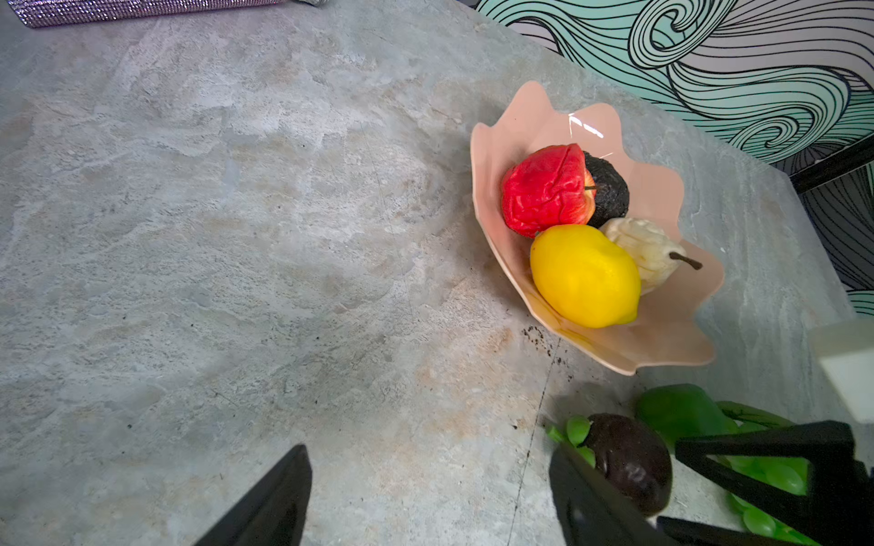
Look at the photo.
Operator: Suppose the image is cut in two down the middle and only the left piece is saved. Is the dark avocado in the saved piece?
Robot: no
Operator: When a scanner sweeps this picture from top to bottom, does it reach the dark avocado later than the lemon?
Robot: no
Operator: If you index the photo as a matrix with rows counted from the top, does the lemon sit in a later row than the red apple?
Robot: yes
